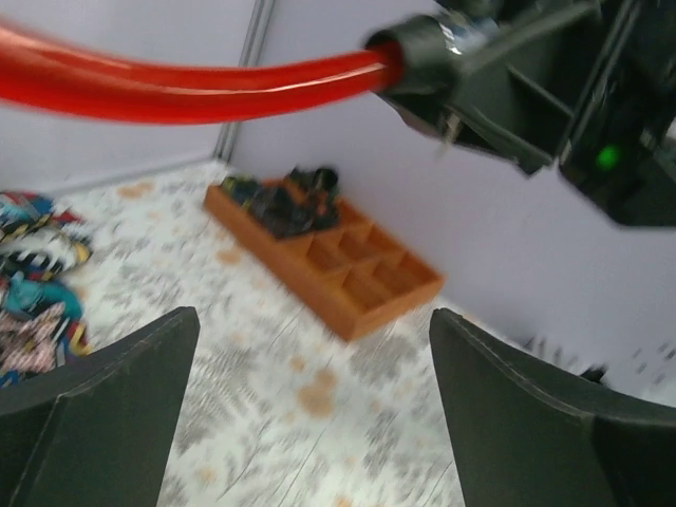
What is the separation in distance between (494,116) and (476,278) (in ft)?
2.32

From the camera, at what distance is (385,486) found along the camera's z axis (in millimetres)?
459

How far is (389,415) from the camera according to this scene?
0.54 m

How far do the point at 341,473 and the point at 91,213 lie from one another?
1.605 feet

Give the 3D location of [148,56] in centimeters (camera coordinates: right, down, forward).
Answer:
(-29.3, -30.4, 68.8)

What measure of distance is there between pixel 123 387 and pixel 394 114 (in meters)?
0.79

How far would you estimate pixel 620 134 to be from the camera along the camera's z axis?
296 millimetres

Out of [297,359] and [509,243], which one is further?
[509,243]

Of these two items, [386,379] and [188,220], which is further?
[188,220]

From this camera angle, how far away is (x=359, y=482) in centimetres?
45.2

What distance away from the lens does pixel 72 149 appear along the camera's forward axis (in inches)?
25.93

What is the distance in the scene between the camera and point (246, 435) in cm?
44.5

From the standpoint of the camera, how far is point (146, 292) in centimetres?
55.3

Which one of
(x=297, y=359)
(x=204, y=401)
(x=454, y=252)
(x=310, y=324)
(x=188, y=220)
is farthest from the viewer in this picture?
(x=454, y=252)

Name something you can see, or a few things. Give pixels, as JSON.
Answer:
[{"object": "cable", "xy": [134, 90]}]

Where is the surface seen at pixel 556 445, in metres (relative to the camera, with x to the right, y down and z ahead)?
(0.035, 0.031, 0.073)

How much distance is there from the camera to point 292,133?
917 millimetres

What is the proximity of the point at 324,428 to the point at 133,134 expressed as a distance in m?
0.57
